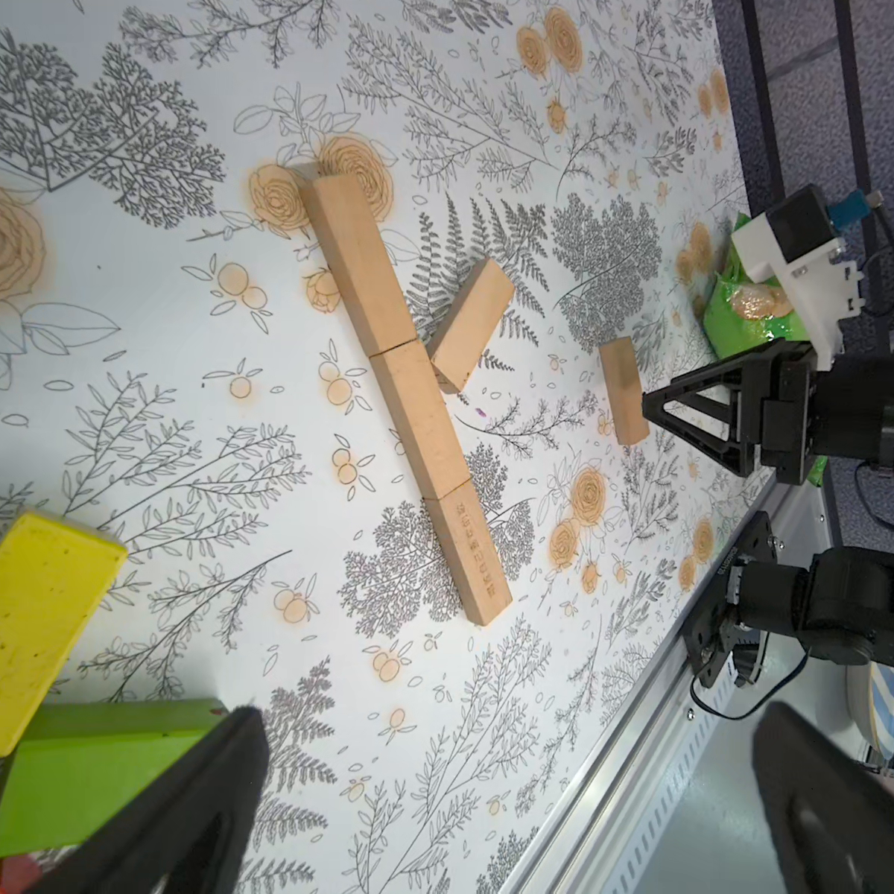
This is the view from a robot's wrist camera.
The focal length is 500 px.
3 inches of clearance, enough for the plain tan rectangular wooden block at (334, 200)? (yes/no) yes
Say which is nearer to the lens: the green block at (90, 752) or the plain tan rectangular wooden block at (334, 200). green block
